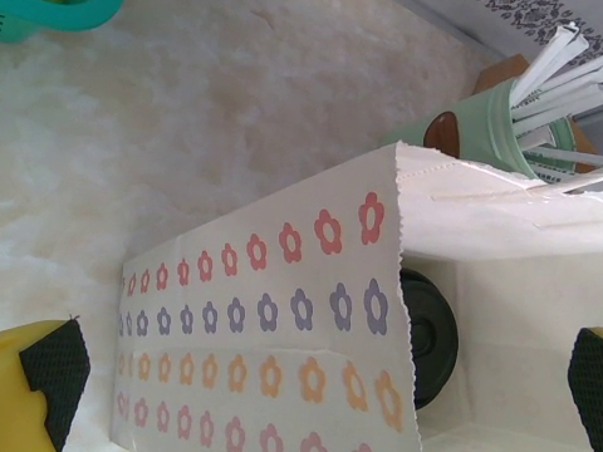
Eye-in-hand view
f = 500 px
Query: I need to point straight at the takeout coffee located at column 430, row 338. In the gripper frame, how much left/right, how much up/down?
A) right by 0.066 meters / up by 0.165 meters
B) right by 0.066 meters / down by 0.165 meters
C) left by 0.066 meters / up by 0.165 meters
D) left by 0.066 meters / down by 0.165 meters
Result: B
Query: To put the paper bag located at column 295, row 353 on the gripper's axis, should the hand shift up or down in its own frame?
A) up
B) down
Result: B
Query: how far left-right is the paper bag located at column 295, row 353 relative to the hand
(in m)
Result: left by 0.010 meters
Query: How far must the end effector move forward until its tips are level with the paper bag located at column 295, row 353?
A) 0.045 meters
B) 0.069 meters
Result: A
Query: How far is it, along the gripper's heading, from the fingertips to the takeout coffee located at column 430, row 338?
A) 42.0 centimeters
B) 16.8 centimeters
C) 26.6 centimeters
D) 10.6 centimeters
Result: B
